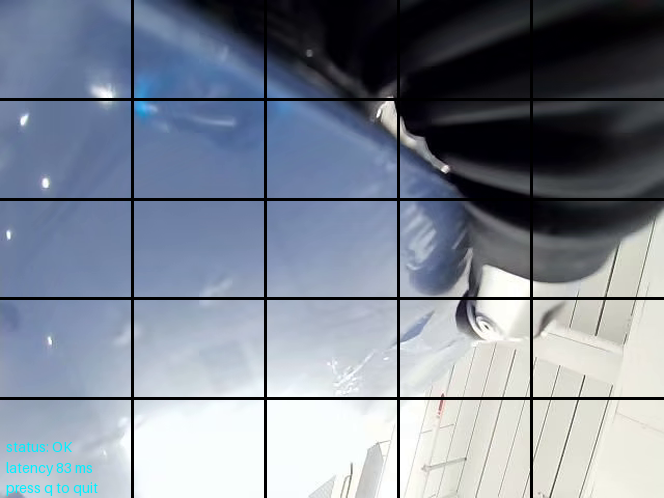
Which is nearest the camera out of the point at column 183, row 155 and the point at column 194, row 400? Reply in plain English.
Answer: The point at column 183, row 155, by the look of it.
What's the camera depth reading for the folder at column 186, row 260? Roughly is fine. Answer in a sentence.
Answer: The folder at column 186, row 260 sits about 7 cm away.
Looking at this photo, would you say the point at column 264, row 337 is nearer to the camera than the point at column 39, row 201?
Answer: No.
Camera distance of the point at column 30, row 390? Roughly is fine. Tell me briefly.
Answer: Depth: 6 cm.
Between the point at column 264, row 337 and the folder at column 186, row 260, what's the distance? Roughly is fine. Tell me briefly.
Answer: Close to 3 cm.
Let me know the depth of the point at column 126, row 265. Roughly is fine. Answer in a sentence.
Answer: I'd estimate 6 cm.
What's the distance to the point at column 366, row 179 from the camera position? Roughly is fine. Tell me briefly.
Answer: Close to 7 cm.
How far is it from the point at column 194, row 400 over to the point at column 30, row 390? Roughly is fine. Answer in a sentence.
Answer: I get 3 cm.
